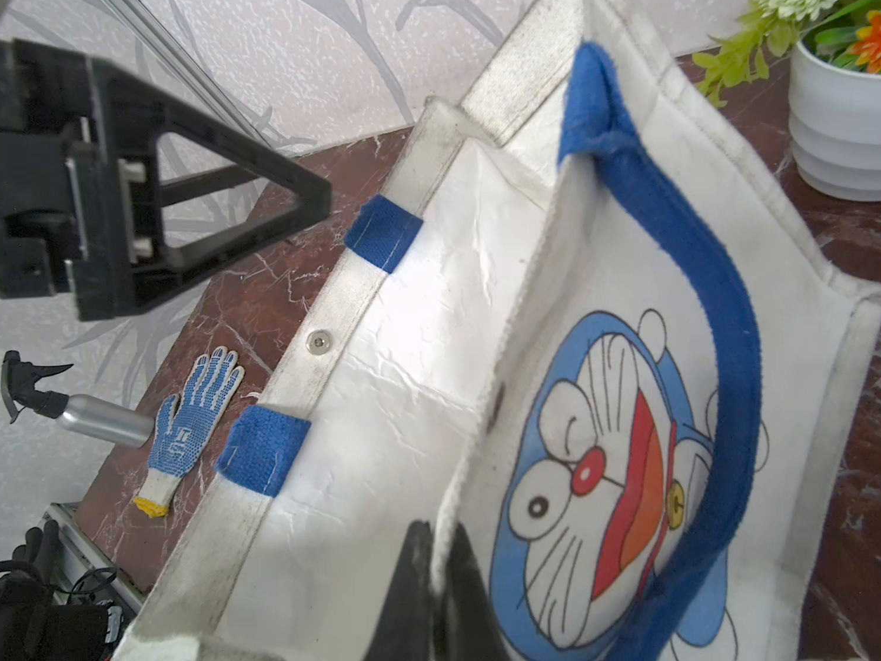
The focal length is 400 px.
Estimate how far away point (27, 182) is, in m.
0.109
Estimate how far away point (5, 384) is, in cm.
49.6
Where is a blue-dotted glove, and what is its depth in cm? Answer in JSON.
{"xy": [184, 422], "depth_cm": 57.1}
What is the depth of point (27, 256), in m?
0.114
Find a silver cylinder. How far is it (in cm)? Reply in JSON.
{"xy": [94, 418], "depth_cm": 55.6}
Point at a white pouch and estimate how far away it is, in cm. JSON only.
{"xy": [522, 384], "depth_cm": 10.8}
